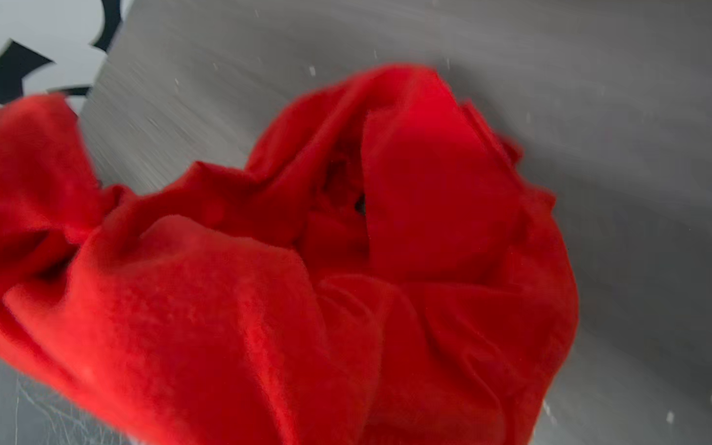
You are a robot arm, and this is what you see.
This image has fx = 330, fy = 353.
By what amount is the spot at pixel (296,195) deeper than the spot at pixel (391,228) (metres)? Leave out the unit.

0.037

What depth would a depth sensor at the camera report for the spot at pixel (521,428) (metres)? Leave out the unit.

0.156

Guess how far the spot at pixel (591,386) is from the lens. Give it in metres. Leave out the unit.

0.191

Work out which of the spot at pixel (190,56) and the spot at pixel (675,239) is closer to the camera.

spot at pixel (675,239)

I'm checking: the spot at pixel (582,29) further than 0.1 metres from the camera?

Yep

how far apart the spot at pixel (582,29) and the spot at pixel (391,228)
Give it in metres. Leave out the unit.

0.163

